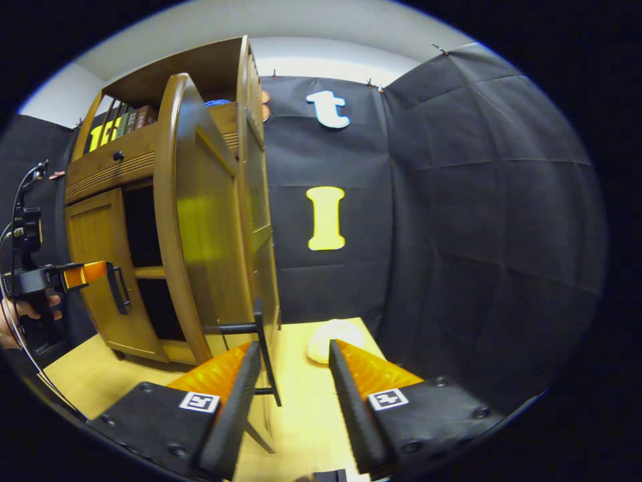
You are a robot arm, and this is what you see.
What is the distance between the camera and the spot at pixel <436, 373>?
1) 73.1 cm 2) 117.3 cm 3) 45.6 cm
1
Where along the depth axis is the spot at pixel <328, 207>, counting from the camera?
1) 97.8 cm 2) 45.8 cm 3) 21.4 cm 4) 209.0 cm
1
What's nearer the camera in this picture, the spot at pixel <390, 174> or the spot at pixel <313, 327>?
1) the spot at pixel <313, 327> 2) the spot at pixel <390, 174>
1
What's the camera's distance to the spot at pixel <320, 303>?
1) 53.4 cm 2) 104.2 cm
2
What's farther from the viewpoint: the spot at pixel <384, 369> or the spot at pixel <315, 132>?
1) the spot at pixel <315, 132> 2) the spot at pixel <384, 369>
1
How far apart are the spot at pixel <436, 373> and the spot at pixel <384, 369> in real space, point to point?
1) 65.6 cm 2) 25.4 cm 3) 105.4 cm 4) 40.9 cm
3
